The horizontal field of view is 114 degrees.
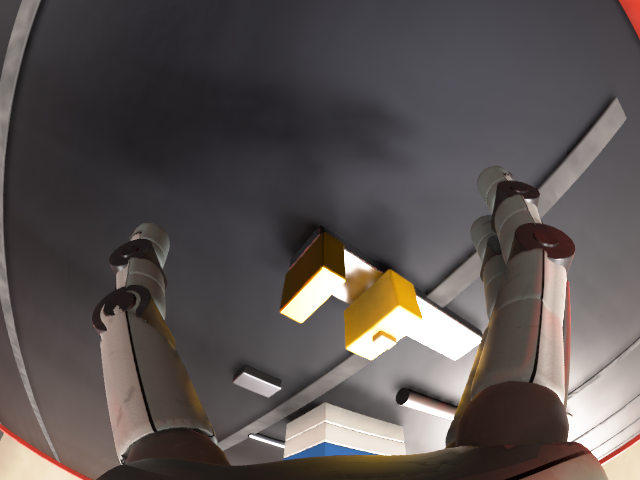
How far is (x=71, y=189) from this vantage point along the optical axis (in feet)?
0.694

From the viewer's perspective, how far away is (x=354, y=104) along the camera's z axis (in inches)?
7.10

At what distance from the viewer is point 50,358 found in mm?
369

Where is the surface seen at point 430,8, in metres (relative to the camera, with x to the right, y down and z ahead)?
(0.064, -0.134, 0.145)

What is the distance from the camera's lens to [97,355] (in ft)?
1.116

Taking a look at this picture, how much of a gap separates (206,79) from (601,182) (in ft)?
1.022

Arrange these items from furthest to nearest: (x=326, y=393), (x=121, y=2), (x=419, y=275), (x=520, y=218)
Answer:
(x=326, y=393), (x=419, y=275), (x=121, y=2), (x=520, y=218)

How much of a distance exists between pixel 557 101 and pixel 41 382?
2.856ft

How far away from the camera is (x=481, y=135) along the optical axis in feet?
0.609

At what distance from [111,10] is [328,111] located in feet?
0.539

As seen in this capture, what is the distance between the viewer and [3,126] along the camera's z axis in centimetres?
17.0

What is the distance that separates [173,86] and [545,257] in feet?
0.685

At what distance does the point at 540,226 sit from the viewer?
73 mm

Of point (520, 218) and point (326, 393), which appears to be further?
point (326, 393)

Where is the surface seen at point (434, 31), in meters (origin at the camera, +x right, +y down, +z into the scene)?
(0.067, -0.122, 0.153)

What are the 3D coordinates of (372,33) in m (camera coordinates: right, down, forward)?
(0.030, -0.118, 0.156)

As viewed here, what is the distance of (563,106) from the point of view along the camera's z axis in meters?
0.168

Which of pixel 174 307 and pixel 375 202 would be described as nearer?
pixel 375 202

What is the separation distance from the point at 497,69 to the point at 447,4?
51 mm

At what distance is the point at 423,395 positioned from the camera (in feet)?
1.109

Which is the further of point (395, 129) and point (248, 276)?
point (248, 276)

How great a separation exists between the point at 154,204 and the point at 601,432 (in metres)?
1.217

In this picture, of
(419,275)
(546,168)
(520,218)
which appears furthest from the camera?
(419,275)
